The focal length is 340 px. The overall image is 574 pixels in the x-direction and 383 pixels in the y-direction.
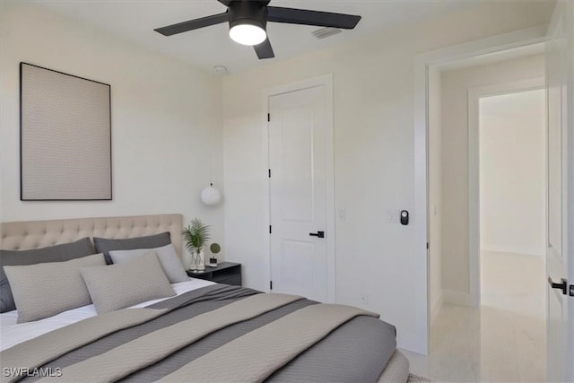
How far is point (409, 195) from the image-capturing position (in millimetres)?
2850

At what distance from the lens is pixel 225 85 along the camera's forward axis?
4.05m

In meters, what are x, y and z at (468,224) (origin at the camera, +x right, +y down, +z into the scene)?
(2.13, 0.39, 3.96)

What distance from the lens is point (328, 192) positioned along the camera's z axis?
3.29m

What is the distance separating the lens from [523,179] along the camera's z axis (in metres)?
6.66

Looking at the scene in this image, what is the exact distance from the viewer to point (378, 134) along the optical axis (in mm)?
3014

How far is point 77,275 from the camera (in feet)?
7.13

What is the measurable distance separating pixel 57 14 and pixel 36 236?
5.57ft

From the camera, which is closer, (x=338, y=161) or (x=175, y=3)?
(x=175, y=3)

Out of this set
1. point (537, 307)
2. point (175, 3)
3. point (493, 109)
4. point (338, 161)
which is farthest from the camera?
point (493, 109)

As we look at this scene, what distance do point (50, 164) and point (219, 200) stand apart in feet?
5.36

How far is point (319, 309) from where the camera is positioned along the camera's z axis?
195cm

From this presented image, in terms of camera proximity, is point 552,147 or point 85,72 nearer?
point 552,147

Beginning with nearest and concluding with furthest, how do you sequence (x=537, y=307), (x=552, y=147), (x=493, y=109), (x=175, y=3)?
(x=552, y=147)
(x=175, y=3)
(x=537, y=307)
(x=493, y=109)

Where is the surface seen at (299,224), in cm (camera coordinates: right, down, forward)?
(13, 35, 353)

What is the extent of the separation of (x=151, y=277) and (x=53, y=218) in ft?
3.11

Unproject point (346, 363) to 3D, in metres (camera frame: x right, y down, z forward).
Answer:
(0.25, 0.72, 1.41)

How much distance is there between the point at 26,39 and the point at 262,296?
2.50 m

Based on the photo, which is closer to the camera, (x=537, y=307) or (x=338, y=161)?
(x=338, y=161)

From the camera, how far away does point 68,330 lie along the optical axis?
1.61 m

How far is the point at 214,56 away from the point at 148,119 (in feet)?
3.07

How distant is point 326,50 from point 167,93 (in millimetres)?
1664

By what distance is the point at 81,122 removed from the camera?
2.74 metres
